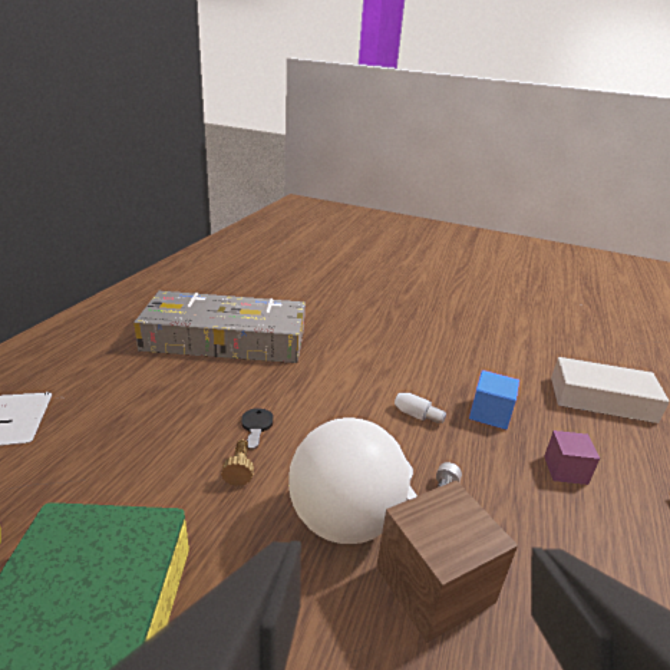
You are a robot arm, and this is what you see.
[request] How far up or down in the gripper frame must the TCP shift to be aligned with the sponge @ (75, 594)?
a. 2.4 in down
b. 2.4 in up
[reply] a.
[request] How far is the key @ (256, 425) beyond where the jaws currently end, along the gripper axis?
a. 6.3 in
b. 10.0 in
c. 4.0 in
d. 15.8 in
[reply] b.
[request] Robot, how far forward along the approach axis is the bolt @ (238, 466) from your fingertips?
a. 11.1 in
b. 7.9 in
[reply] b.
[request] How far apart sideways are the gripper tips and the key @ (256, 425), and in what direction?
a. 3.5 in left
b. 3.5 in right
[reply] a.
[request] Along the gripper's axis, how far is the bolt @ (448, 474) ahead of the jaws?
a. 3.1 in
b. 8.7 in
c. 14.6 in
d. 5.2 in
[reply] b.
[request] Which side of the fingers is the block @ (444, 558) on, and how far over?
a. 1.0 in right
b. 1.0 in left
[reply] a.
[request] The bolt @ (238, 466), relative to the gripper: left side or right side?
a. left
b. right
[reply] a.
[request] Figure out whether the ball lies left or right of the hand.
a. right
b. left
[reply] b.
